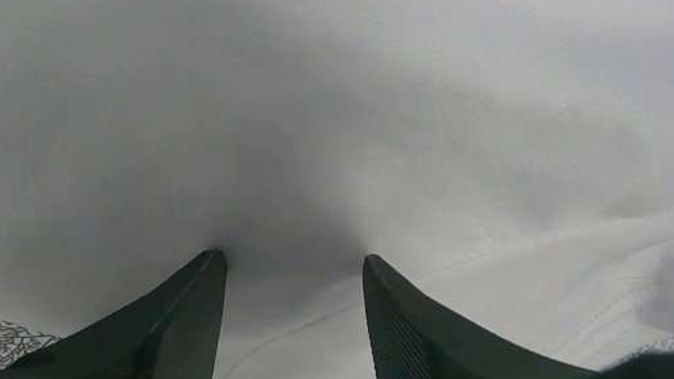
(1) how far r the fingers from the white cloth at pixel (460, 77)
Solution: approximately 68 millimetres
